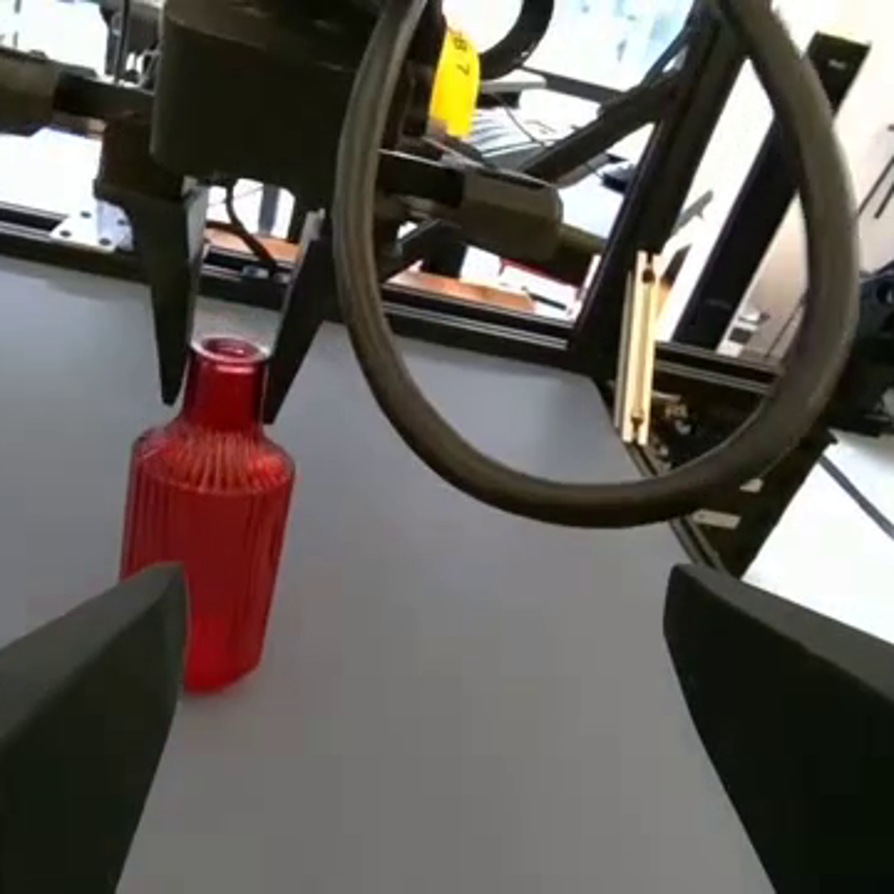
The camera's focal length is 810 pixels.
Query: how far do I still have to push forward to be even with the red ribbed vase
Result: 151 mm.
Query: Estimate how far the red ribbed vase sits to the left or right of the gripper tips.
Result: Left: 59 mm.
